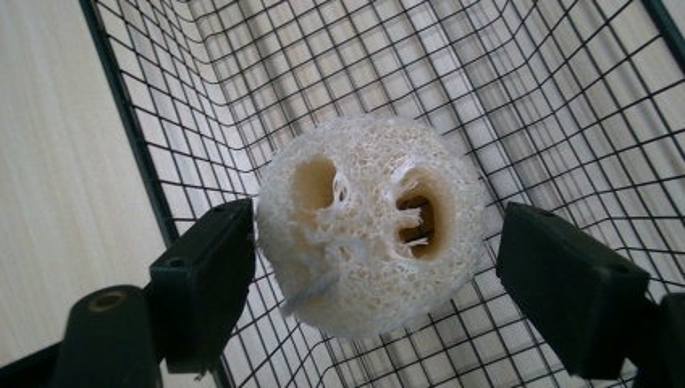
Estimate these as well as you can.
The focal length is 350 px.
**distance camera the pale loofah slice at pixel (367,220)
In m, please. Answer in a sentence.**
The distance from the camera to the pale loofah slice at pixel (367,220) is 0.090 m.

**distance camera pixel (193,194)
In m, please. Answer in a sentence.**
The distance from the camera to pixel (193,194) is 0.188 m.

**distance camera pixel (475,156)
In m, please. Answer in a sentence.**
The distance from the camera to pixel (475,156) is 0.167 m.

**distance camera pixel (521,117)
In m, please. Answer in a sentence.**
The distance from the camera to pixel (521,117) is 0.165 m.

**distance camera pixel (251,28)
In m, please. Answer in a sentence.**
The distance from the camera to pixel (251,28) is 0.190 m.

**distance camera pixel (458,227)
In m, please. Answer in a sentence.**
The distance from the camera to pixel (458,227) is 0.078 m.

**Can you estimate how far pixel (521,117) is from the pale loofah slice at pixel (367,220) in m? Answer in a sentence.**
The direct distance between the pale loofah slice at pixel (367,220) and pixel (521,117) works out to 0.117 m.

